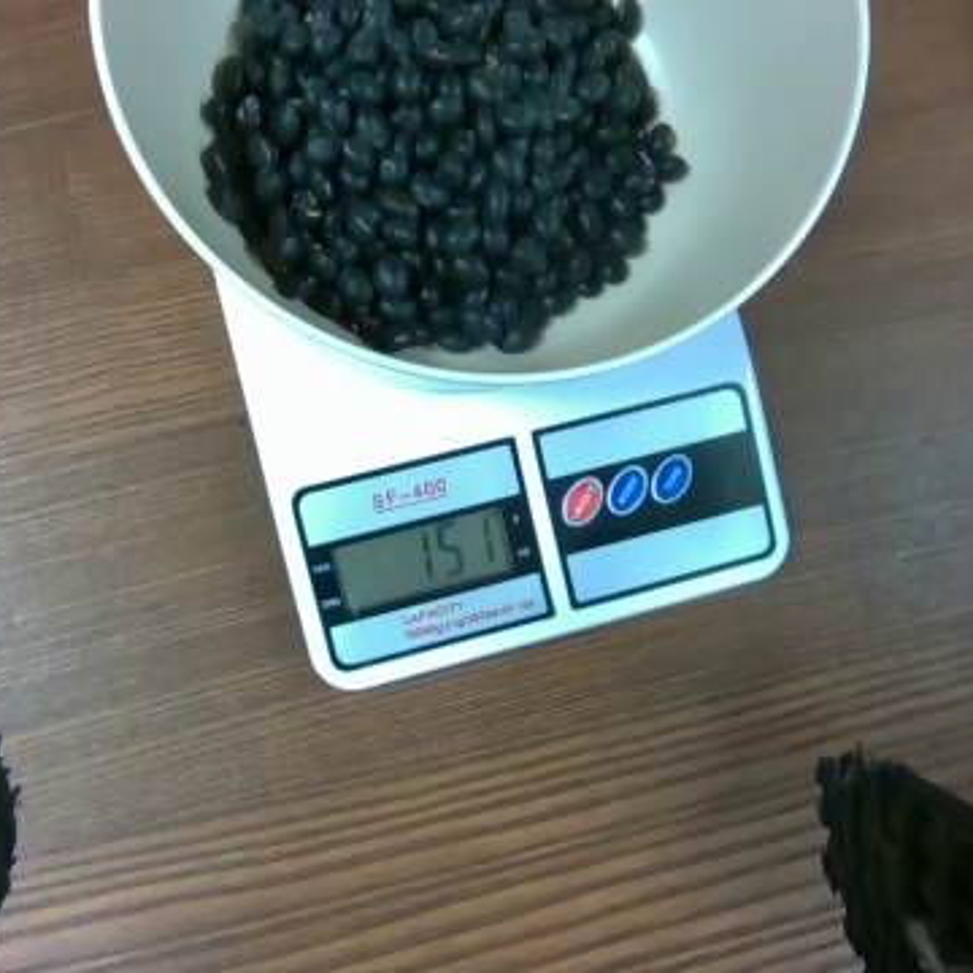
Relative to the hand, does the bowl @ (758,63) fall on the left or right? right
Tell me which way, left or right, the TCP should go for the scale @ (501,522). right
Quick one: in the hand's frame, is the bowl up or down from the tool line, and how far? Report lengths in centimeters. up 7.2
Looking at this frame, how far are the fingertips from the display? Report lengths in centimeters. 16.7
How far must the jaws travel forward to reach the level of the bowl? Report lengths in centimeters. 17.9
How deep is the scale relative to the fingertips, in the gripper's pointing direction? Report lengths in centimeters. 16.0
